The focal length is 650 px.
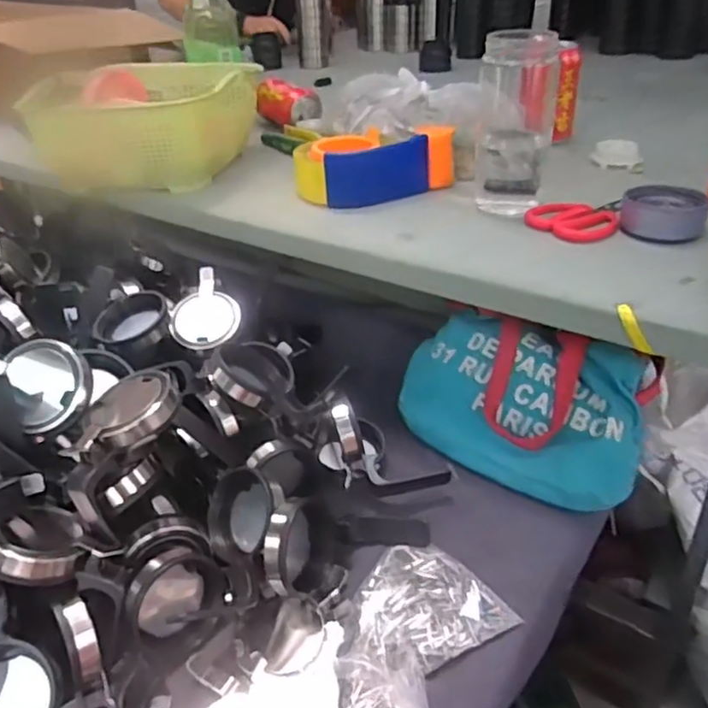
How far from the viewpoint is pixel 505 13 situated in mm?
1228

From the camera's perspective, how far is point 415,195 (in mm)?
678

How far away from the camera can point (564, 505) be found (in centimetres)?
55.8

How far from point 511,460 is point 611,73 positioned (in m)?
0.960

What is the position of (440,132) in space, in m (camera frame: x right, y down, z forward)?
(0.091, -0.235, 0.683)

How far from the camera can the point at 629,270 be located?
54.8cm

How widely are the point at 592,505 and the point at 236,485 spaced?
294 mm

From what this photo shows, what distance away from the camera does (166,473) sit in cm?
53.3

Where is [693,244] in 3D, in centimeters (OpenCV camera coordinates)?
(28.0, -9.2, 55.2)

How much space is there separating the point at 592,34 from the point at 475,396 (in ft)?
3.262

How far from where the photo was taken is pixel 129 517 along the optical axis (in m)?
0.493

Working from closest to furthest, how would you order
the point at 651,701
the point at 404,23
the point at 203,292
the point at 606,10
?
the point at 203,292 → the point at 651,701 → the point at 606,10 → the point at 404,23

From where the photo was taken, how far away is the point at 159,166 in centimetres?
70.6

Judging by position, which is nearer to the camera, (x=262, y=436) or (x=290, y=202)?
(x=262, y=436)

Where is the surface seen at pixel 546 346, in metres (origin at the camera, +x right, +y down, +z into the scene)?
(0.177, -0.008, 0.613)

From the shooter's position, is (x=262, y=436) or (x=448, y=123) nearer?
(x=262, y=436)

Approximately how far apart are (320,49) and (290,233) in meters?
0.830

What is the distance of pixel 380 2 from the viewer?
135.2 centimetres

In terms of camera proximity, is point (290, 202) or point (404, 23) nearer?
point (290, 202)

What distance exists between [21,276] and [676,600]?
2.749 feet

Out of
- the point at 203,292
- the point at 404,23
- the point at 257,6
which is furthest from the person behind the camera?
the point at 257,6

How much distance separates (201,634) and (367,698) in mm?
124

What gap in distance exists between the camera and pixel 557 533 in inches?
21.74
